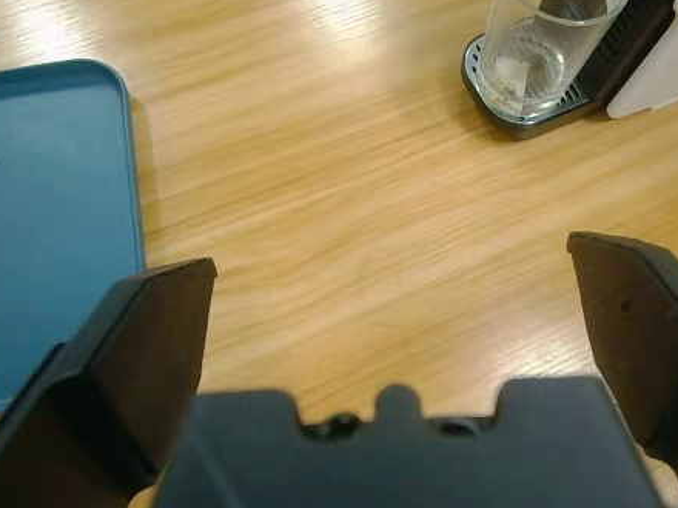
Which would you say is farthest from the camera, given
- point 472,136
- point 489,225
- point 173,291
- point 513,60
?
point 472,136

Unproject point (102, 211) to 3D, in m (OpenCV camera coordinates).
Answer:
(-0.156, -0.027, 0.324)

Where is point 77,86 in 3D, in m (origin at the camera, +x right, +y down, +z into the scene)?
(-0.187, -0.119, 0.359)

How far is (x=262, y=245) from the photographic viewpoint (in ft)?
1.035

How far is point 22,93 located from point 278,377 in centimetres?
27.8

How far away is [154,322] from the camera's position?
97mm

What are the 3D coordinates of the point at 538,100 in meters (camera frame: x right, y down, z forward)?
(0.135, -0.104, 0.308)

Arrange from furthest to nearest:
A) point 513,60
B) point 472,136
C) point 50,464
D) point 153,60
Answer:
point 153,60 > point 472,136 > point 513,60 > point 50,464

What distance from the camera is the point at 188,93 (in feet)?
1.184

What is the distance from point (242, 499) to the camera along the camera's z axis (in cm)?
4.7

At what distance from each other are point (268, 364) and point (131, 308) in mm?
204

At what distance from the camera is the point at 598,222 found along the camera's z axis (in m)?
0.318

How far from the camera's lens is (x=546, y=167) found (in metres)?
0.335

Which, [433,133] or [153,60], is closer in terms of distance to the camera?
[433,133]

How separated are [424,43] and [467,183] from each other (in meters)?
0.128

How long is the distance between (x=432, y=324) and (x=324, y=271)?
0.262ft

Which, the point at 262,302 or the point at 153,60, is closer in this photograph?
the point at 262,302

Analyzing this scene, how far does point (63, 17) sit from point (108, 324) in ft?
1.294

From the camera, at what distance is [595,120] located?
0.349 meters

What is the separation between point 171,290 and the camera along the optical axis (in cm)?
10.5

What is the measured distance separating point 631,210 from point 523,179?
0.083 m

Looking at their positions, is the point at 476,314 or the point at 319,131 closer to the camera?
the point at 476,314

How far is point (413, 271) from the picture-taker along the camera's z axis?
307mm
